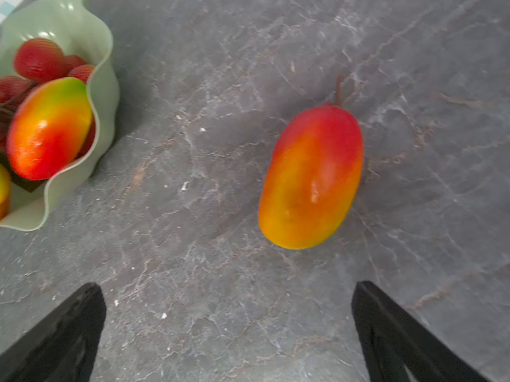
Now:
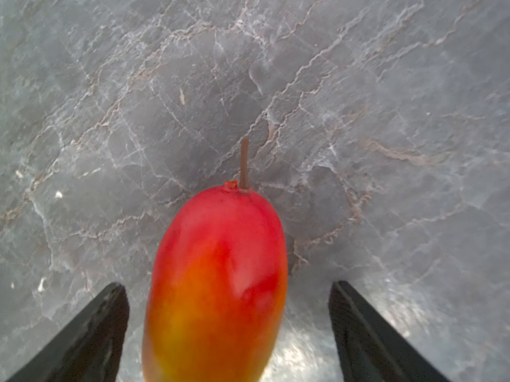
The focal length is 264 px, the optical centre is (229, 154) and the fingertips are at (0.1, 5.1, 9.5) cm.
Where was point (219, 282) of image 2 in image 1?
[317, 154]
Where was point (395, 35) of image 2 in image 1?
[459, 18]
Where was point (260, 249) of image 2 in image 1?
[346, 137]
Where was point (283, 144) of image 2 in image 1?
[364, 95]
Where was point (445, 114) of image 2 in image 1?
[499, 71]
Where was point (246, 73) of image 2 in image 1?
[340, 50]
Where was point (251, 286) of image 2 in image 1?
[337, 159]
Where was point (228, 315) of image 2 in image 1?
[321, 175]
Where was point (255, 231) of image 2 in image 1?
[344, 127]
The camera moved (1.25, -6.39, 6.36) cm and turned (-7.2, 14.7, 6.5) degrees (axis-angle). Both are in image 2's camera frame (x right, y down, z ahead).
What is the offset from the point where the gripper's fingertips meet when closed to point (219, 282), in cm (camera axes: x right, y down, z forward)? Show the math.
Same point in image 1: (317, 154)
Lens distortion: small
Without the rotation = (317, 154) rotated by (7.2, -14.7, -6.5) degrees = (244, 116)
Parallax in y = 116 − 282 = -166 px
Pixels from centre = 116 − 154 = -38 px
Depth = (focal length × move down − pixels from centre × move ahead) / parallax = (264 × (-6.39) − (-38) × 6.36) / (-166) = (-1686.96 − (-241.68)) / (-166) = -1445.28 / (-166) = 8.7 cm
Right of the camera ≈ -0.3 cm
Down from the camera ≈ 4.0 cm
From the fingertips = (right, down, depth) − fingertips = (-0.3, 4.0, 8.7) − (0.1, 5.1, 9.5) = (-0.4, -1.1, -0.8) cm
Is that point where the fingertips would close? maybe
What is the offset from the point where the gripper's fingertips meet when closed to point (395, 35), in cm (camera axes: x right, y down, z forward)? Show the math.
Same point in image 1: (459, 18)
Lens distortion: small, but non-square pixels can throw off triangulation
Depth by eye ≈ 12.0 cm
Right of the camera ≈ 7.6 cm
Down from the camera ≈ -5.1 cm
From the fingertips = (right, down, depth) − fingertips = (7.6, -5.1, 12.0) − (0.1, 5.1, 9.5) = (7.5, -10.2, 2.5) cm
Is that point where the fingertips would close? no
